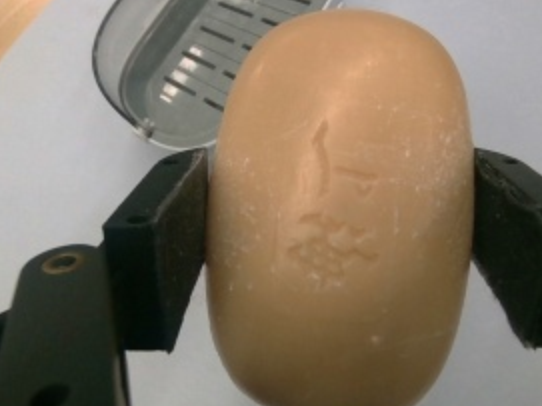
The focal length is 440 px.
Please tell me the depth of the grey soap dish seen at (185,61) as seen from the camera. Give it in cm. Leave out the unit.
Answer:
23
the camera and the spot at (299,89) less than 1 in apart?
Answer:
no
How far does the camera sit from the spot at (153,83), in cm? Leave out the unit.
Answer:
22
